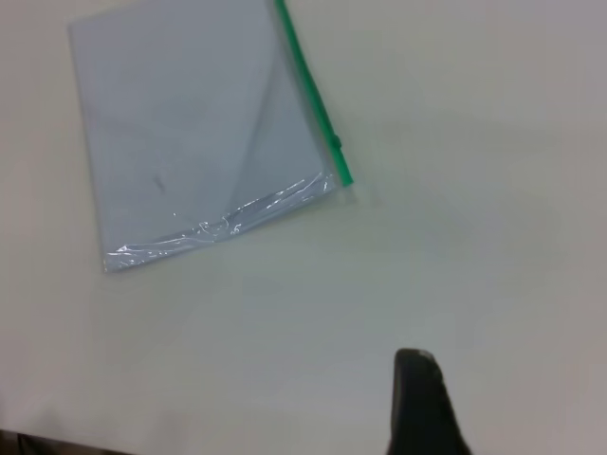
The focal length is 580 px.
What's the depth to the bag at <189, 133>?
around 0.562 meters
How far is point <375, 202> from where the picture was taken?
around 0.505 meters
Tell me the distance from the viewpoint to point <215, 231>.
around 0.516 meters
